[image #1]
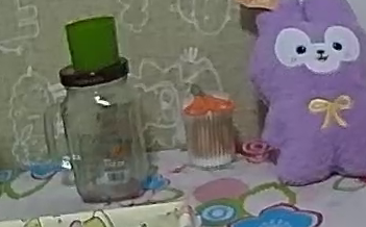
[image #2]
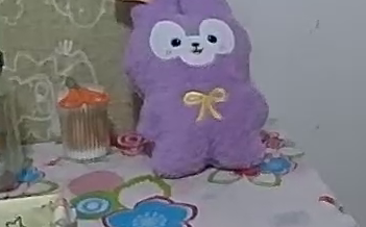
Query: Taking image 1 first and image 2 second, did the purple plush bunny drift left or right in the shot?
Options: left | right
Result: left
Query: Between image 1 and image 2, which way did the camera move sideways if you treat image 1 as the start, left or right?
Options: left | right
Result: right
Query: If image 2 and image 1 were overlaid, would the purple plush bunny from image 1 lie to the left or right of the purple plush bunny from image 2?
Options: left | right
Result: right
